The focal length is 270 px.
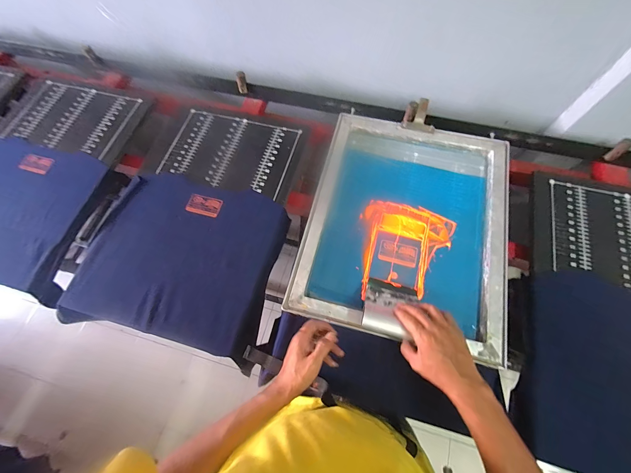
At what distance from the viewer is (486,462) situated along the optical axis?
0.352 metres

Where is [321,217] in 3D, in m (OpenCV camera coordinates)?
(0.014, -0.042, 0.611)

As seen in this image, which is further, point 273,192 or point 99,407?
point 99,407

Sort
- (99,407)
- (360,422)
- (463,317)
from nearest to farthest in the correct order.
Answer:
(360,422), (463,317), (99,407)

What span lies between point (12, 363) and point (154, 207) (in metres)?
1.569

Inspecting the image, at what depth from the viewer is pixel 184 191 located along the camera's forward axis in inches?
26.34

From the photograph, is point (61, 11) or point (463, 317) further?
point (61, 11)

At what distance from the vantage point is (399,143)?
68.7cm

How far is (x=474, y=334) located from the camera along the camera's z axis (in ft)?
1.720

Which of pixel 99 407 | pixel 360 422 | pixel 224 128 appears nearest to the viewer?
pixel 360 422

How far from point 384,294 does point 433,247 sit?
0.165 meters

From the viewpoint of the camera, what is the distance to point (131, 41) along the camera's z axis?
0.827 meters

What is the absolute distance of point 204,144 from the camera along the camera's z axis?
73.1cm

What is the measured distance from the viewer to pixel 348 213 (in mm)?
623

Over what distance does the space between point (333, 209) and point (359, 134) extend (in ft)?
0.722

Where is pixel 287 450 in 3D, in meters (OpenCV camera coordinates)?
(-0.031, 0.230, 0.292)

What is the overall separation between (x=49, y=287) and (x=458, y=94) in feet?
3.735

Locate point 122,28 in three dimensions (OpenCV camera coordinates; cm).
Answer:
(-57.6, -61.9, 81.0)

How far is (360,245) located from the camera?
60.2 cm

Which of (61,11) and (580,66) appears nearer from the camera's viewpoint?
(580,66)

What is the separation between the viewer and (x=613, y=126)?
686 millimetres

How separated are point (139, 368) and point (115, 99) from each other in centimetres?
131.5

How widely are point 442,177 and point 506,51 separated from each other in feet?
1.142
